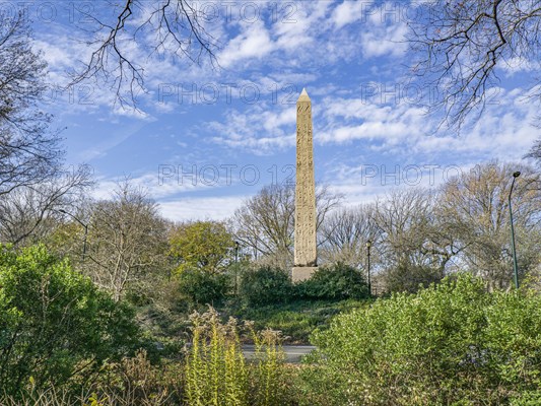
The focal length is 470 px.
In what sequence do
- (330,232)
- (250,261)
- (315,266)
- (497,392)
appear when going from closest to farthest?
1. (497,392)
2. (315,266)
3. (250,261)
4. (330,232)

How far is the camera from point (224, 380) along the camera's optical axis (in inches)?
198

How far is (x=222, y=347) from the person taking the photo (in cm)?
576

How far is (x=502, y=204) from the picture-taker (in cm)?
3263

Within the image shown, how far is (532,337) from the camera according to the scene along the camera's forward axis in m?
4.17

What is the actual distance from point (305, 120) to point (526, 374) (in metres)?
18.9

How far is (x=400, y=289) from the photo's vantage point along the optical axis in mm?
25874

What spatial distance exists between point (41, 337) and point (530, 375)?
478 cm

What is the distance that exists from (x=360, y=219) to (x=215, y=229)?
1249 cm

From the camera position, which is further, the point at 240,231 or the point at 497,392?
the point at 240,231

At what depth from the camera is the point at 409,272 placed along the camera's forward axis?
1053 inches

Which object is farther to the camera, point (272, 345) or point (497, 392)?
point (272, 345)

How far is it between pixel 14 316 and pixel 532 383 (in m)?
4.79

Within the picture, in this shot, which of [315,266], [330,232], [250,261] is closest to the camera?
[315,266]

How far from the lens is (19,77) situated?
12.5 meters

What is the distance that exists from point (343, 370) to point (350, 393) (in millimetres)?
273

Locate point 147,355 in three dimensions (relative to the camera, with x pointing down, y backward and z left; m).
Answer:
(2.13, -6.49, 1.71)

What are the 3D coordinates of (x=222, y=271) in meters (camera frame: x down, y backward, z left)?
(5.28, -36.10, 3.68)

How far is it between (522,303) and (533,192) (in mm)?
30883

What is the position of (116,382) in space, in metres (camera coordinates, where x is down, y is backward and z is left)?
(2.28, -5.94, 1.97)

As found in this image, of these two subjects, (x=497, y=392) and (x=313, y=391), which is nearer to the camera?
(x=497, y=392)

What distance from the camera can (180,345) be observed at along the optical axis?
7304 mm

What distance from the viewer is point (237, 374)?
198 inches
